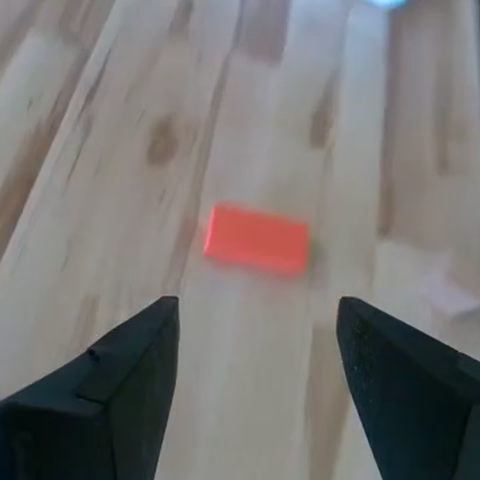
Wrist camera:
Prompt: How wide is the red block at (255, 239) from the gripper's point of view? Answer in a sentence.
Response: The real-world width of the red block at (255, 239) is close to 1.4 inches.

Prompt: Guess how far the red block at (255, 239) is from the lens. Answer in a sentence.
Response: The camera sees the red block at (255, 239) at a depth of 10.2 inches.

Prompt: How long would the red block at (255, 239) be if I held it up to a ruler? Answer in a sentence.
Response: The estimate for the length of the red block at (255, 239) is 2.5 inches.

